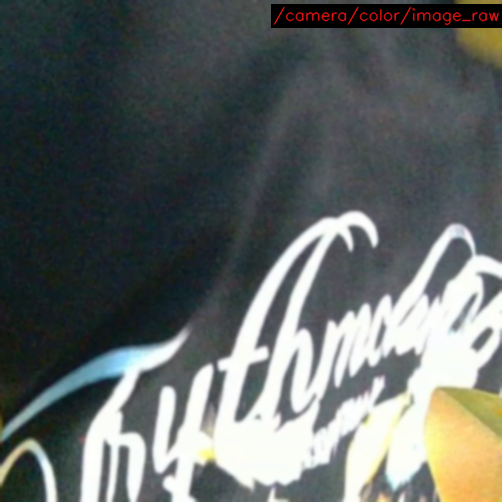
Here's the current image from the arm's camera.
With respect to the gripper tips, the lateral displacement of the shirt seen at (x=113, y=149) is 1.9 cm to the left.
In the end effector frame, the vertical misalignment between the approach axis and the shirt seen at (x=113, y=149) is 4.1 cm up.
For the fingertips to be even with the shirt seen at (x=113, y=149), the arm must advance 2.9 cm.
